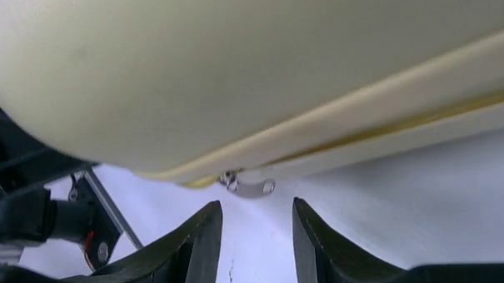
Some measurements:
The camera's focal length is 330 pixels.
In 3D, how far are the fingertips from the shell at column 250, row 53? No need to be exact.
3 inches
